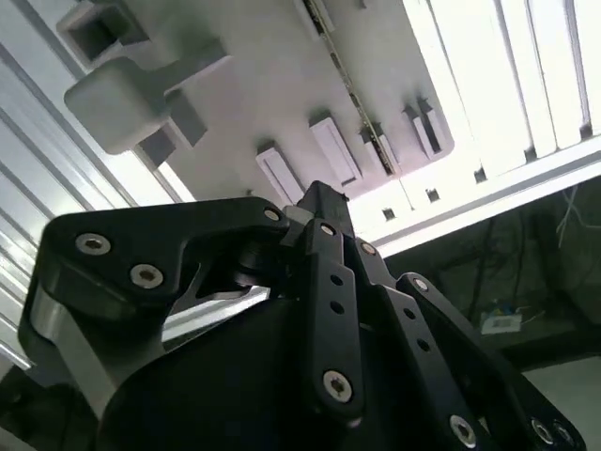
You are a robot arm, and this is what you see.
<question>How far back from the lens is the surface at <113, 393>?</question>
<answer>About 63 millimetres from the camera.</answer>
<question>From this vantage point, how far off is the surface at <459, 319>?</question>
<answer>Estimated at 113 millimetres.</answer>
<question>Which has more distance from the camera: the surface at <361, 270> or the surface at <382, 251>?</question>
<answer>The surface at <382, 251> is the farther one.</answer>
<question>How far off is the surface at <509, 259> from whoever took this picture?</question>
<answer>I'd estimate 1322 millimetres.</answer>
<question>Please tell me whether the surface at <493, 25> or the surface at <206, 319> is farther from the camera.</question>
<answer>The surface at <206, 319>.</answer>
